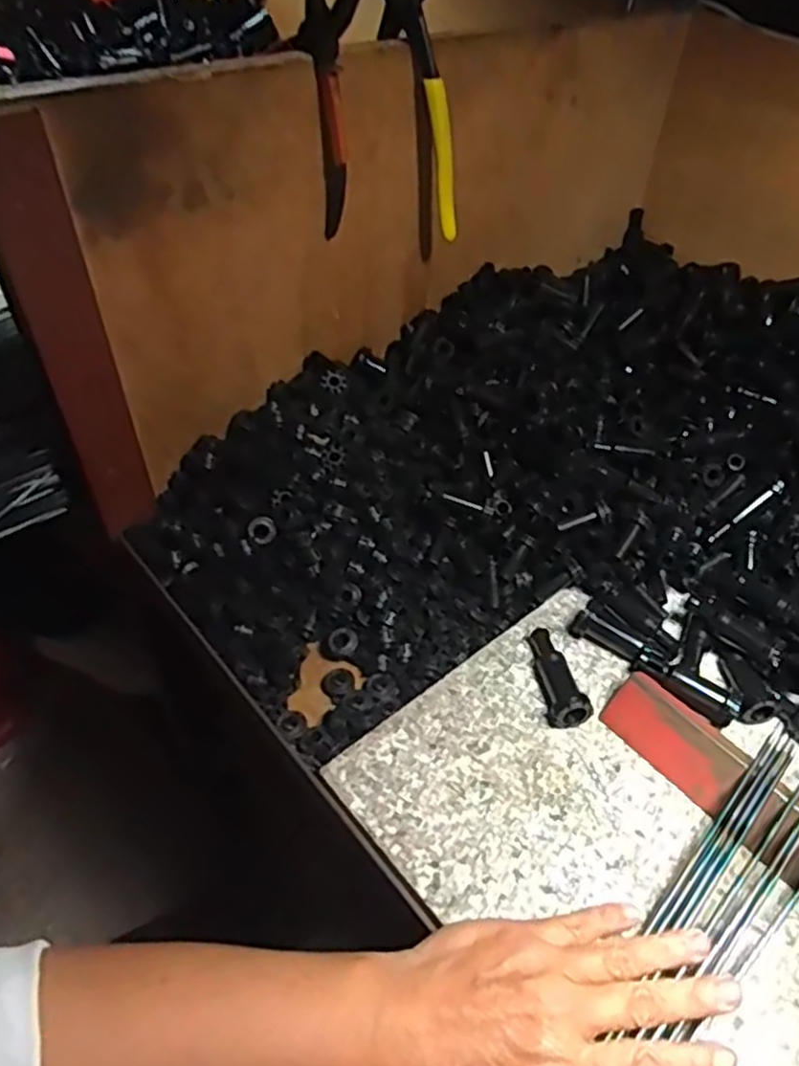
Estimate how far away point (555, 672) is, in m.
0.452
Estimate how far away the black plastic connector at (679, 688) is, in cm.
45.9
